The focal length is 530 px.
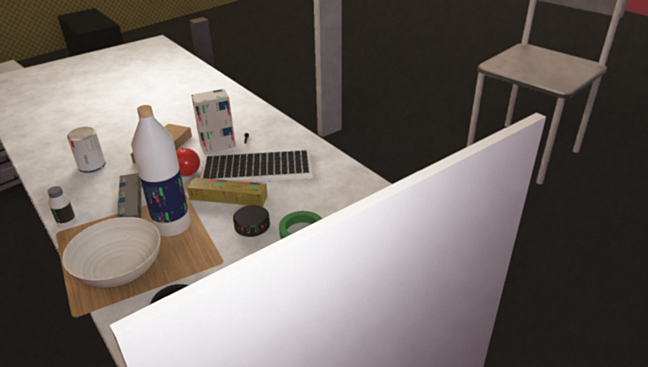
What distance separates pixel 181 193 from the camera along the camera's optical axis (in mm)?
1205

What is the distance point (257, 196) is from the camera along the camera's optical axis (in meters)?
1.30

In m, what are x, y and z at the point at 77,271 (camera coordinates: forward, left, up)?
(1.105, 0.516, -0.185)

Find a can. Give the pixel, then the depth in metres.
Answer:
(251, 220), 1.222 metres

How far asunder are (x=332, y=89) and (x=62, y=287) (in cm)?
152.6

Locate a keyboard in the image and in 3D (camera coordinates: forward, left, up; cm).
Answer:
[258,166], at (144.2, 17.8, 4.7)

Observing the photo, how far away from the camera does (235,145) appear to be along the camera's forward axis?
155.7 cm

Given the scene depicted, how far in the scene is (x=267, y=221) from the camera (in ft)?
4.03

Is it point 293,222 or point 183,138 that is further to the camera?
point 183,138

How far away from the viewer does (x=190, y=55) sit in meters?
2.16

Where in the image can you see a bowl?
(112, 251)

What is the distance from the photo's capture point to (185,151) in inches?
55.33

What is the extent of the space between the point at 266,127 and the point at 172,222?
539mm

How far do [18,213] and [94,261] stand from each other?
4.748 ft

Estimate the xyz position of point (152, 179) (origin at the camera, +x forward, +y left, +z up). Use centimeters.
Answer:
(114.2, 37.1, 0.9)

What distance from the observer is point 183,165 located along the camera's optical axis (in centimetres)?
139.2

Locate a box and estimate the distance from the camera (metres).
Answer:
(129, 196), 1.294 metres

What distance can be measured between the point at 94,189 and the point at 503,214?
3.361 ft

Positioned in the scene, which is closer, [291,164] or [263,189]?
[263,189]

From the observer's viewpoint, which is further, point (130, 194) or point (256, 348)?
point (130, 194)

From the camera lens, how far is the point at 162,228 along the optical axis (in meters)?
1.22
